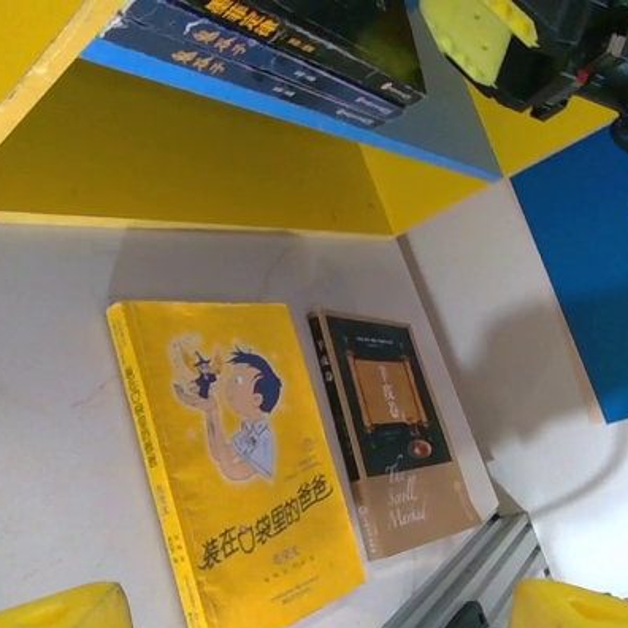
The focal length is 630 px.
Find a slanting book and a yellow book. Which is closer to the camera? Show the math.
Slanting book: at (409, 490), depth ~ 53.5 cm
Yellow book: at (216, 376), depth ~ 39.7 cm
Comparison: 39.7 < 53.5
Closer: yellow book
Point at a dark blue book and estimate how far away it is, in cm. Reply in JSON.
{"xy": [176, 22], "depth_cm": 22.9}
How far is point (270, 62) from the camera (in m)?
0.275
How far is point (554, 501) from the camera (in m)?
0.747
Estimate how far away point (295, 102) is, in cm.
31.9
